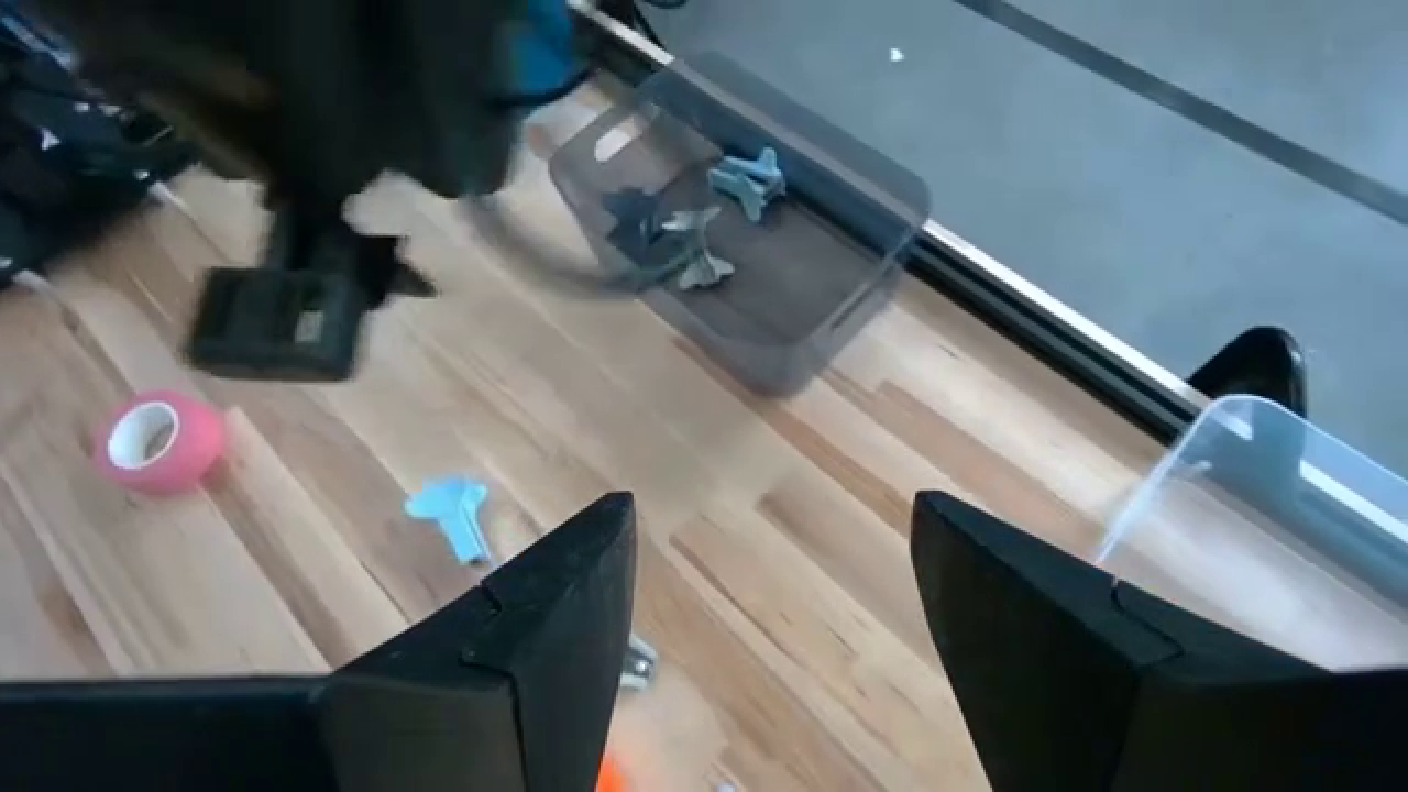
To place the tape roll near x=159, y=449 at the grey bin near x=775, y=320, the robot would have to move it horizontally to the right in the image.
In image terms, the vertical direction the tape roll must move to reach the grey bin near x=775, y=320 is up.
